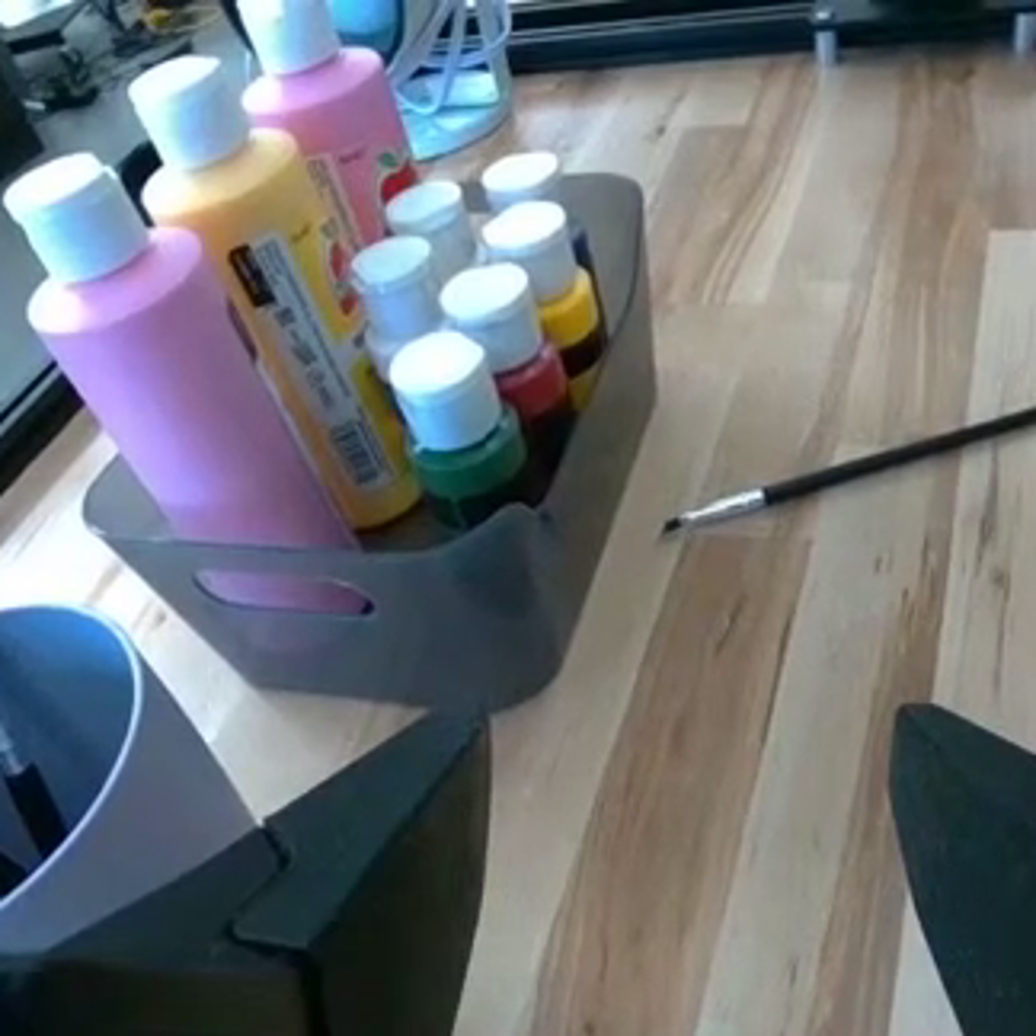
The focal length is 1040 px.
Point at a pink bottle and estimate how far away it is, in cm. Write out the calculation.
Pixel: (129, 314)
Edge pixels: (94, 412), (240, 333)
Apparent span = sqrt((240 - 94)**2 + (412 - 333)**2) = 166 px
True span ~ 4.5 cm
Depth = focal length * true span / apparent span = 1040 * 4.5 / 166 = 28.2 cm
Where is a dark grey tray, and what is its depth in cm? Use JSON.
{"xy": [478, 593], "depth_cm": 28.5}
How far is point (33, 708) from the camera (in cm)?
21.7
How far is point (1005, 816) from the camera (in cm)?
7.8
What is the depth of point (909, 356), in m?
0.40
